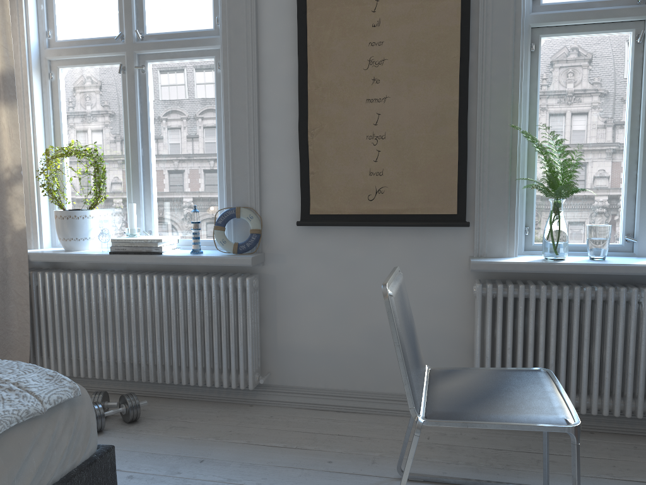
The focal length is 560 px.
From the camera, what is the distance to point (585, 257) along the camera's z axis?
242 cm

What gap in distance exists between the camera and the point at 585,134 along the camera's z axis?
2.47 metres

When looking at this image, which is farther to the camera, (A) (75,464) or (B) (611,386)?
(B) (611,386)

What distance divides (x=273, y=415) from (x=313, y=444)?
0.36m

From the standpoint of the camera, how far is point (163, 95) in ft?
9.47

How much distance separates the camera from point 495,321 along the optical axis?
8.06ft

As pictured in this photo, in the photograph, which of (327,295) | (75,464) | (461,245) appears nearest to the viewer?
(75,464)

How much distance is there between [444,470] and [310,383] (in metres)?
0.85

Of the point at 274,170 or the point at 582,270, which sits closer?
the point at 582,270

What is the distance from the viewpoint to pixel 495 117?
2.41 m

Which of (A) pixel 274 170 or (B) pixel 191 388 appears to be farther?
(B) pixel 191 388

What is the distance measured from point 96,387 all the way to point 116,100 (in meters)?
1.52

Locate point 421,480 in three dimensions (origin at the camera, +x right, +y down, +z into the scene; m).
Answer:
(0.36, 0.83, 2.03)

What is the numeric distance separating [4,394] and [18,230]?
170cm

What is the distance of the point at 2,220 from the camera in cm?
277

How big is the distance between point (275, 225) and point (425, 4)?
1186 mm

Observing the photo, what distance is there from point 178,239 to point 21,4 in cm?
143

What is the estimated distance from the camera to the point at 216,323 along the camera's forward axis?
2.67m

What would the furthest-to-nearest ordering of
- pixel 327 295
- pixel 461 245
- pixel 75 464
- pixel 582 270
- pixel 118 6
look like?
pixel 118 6 > pixel 327 295 > pixel 461 245 > pixel 582 270 > pixel 75 464

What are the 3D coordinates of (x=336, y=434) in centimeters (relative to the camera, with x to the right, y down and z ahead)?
(6, 79, 242)

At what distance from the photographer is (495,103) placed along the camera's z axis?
2406 millimetres

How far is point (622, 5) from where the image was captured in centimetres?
237

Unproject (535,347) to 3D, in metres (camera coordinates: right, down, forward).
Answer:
(0.94, 0.42, 2.46)
